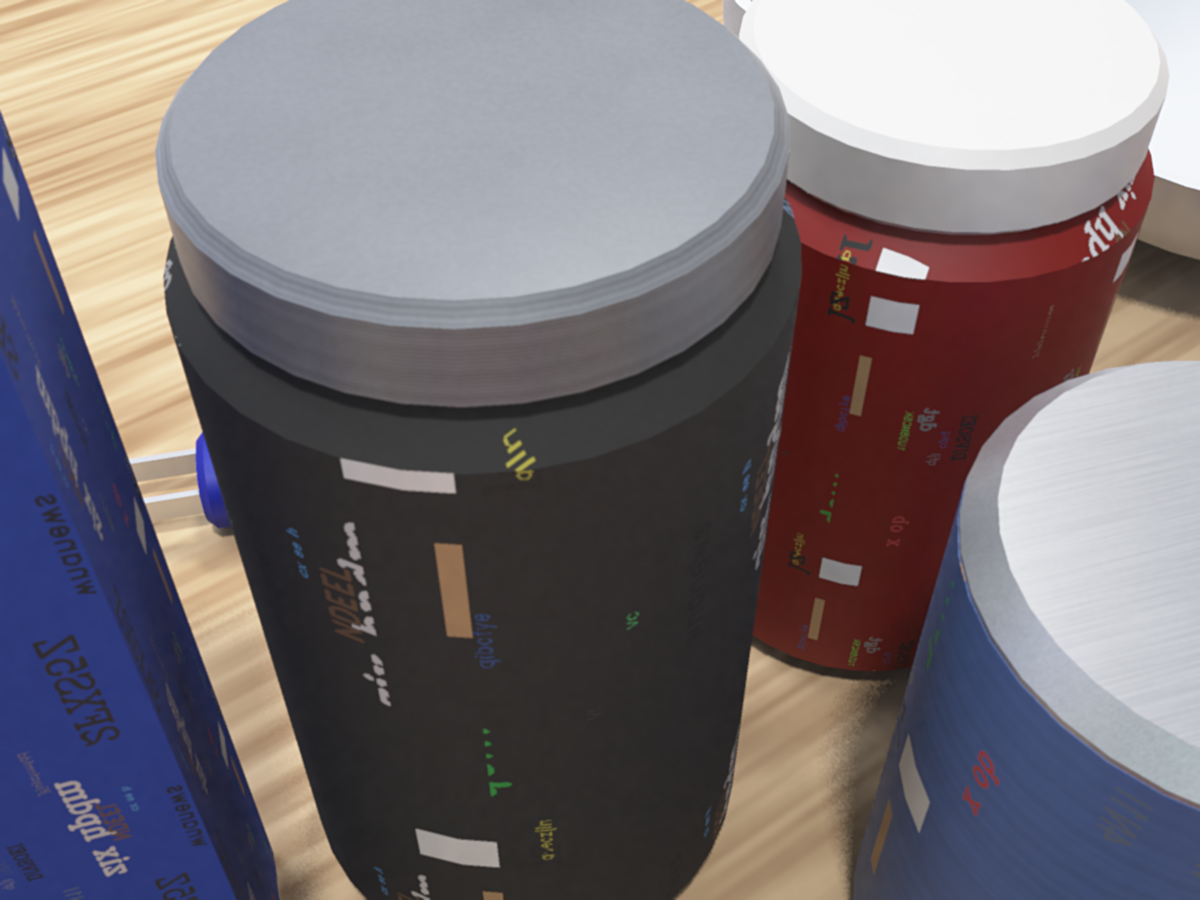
The point at (379, 871) lies at roughly 23.1 cm from the camera.
The camera is separated from the jar at (934, 275) by 20.6 cm.
The distance of the point at (842, 90) from the jar at (934, 275) is about 3.1 cm.
From the lens, the point at (842, 90) is about 20.5 cm away.
The real-world distance between the point at (1012, 825) and the point at (17, 174) is approximately 13.9 cm.
Of the point at (378, 402) and the point at (423, 811), the one farther from the camera is the point at (423, 811).
The distance of the point at (378, 402) from the point at (332, 237) is about 1.8 cm.
